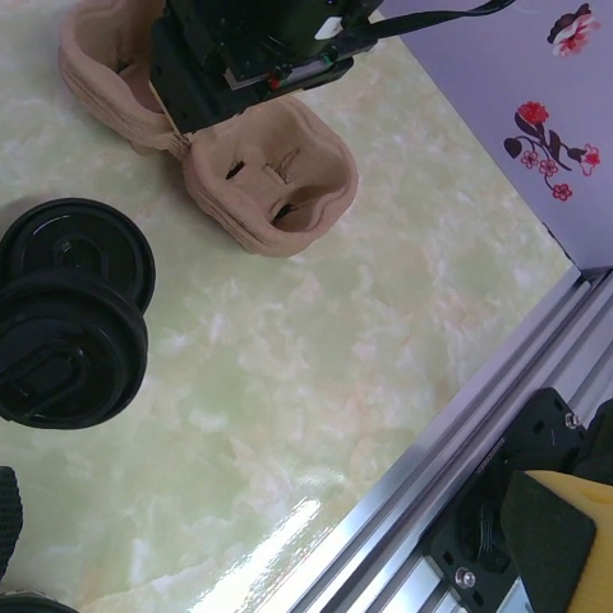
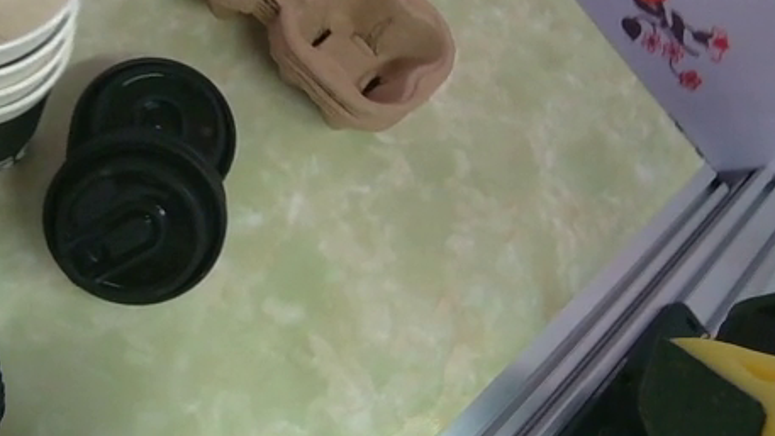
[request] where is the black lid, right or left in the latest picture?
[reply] left
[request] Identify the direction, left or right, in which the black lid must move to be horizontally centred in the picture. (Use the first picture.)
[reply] right
